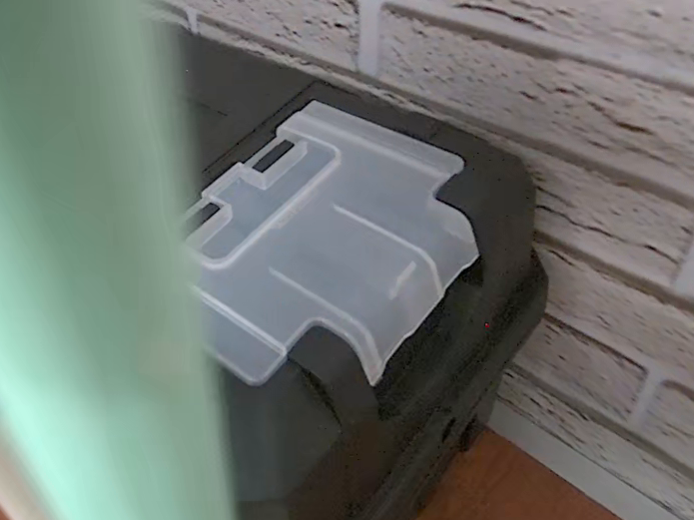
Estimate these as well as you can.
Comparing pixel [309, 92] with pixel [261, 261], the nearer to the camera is pixel [261, 261].
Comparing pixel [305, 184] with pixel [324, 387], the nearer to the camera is pixel [324, 387].
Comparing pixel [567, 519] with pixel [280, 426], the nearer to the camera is pixel [280, 426].
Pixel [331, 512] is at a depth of 24.0 cm.
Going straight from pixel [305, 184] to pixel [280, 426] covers 10.5 cm.
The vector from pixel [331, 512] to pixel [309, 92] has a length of 18.5 cm.
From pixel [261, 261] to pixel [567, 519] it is 23.3 cm.
